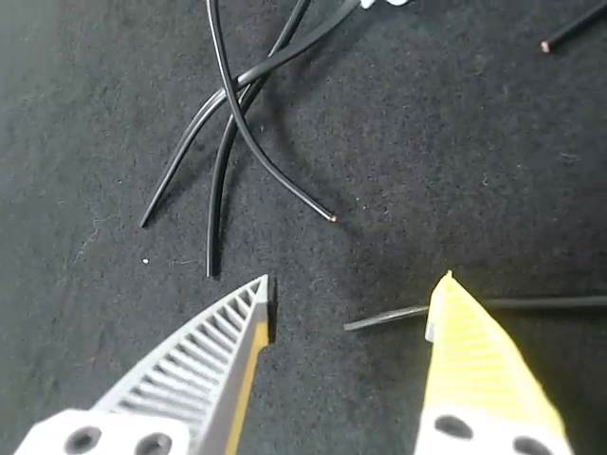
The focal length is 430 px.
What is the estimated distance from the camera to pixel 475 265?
13.6 centimetres

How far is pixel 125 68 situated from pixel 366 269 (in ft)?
0.53

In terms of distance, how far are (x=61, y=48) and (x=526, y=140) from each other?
24.2 cm

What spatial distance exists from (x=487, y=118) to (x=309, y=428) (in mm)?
120

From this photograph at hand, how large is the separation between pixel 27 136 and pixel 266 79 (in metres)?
0.15

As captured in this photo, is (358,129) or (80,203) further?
(80,203)

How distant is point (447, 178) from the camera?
14.4 cm

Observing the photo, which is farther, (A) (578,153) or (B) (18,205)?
(B) (18,205)

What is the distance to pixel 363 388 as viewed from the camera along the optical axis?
143 mm

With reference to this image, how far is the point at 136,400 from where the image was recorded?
8.3 centimetres

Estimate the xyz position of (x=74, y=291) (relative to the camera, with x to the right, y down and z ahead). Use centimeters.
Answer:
(-10.3, 3.3, 20.4)

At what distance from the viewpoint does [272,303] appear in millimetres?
116

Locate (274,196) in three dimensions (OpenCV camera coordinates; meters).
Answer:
(-0.007, -0.010, 0.170)

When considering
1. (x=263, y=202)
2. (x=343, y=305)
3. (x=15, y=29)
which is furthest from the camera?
(x=15, y=29)

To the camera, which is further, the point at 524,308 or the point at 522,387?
the point at 524,308

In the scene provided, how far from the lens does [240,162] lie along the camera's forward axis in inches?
7.07

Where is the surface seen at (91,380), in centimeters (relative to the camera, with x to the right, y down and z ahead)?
(-8.9, 7.0, 19.1)

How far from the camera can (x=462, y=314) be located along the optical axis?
107 mm

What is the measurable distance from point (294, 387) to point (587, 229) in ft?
0.35

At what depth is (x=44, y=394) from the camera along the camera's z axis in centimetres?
20.0

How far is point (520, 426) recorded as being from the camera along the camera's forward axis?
0.07 metres

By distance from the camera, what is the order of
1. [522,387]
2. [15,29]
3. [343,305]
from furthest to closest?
[15,29] → [343,305] → [522,387]

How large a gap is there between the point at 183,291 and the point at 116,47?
0.14 m
